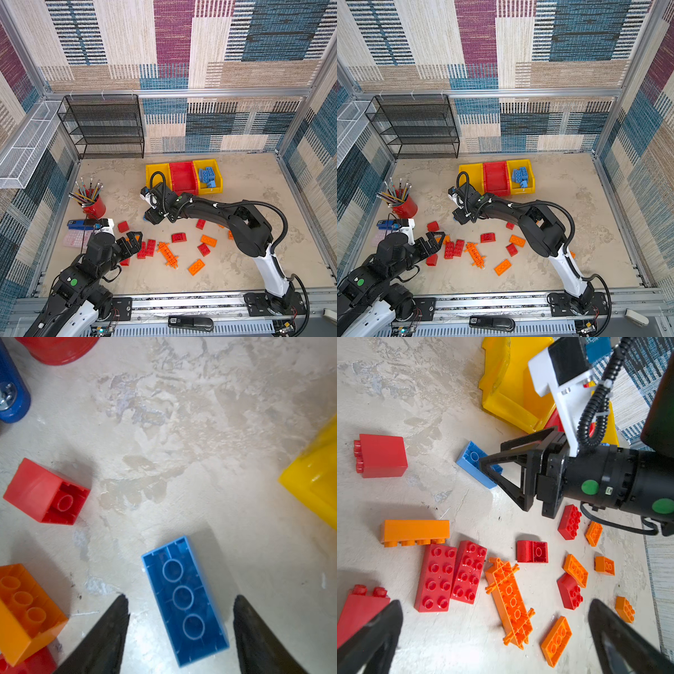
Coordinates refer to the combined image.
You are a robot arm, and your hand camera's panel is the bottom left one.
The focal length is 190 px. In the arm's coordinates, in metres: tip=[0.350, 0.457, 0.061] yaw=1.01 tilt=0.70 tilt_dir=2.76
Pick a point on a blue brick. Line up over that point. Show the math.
Blue brick: at (184, 599)
Where the gripper would land: (188, 598)
Offset right in the image: about -0.003 m
Offset up in the image: about -0.001 m
Image right, in the arm's axes = (cos(yaw), sin(yaw)) = (cos(1.01), sin(1.01)) = (0.532, 0.847)
Image up, in the arm's axes = (-sin(yaw), cos(yaw)) = (-0.847, 0.532)
Move = offset right * image right + offset up * image up = -0.003 * (0.532, 0.847) + (-0.001) * (-0.847, 0.532) = (-0.001, -0.003) m
Goal = tip + move = (0.350, 0.457) + (-0.001, -0.003) = (0.349, 0.454) m
Distance to move = sqrt((-0.001)^2 + (-0.003)^2) = 0.003 m
Lined up before moving (within 0.02 m)? 0.003 < 0.02, so yes
